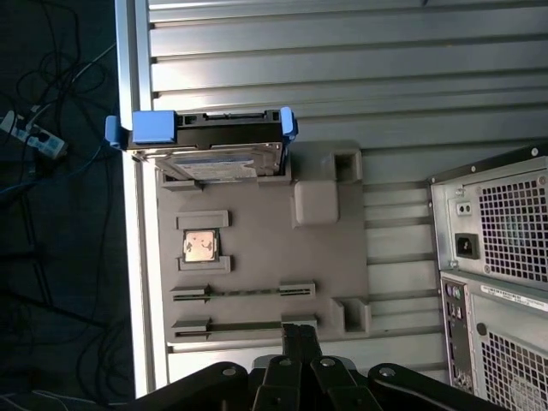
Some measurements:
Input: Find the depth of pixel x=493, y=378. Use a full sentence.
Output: The depth of pixel x=493, y=378 is 282 mm.
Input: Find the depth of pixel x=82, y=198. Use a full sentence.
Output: The depth of pixel x=82, y=198 is 1173 mm.
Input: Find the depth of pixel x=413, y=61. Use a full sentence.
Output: The depth of pixel x=413, y=61 is 377 mm.
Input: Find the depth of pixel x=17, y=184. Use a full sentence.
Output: The depth of pixel x=17, y=184 is 1128 mm.
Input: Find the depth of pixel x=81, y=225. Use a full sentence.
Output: The depth of pixel x=81, y=225 is 1170 mm.
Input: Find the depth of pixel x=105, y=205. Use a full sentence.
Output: The depth of pixel x=105, y=205 is 1176 mm.
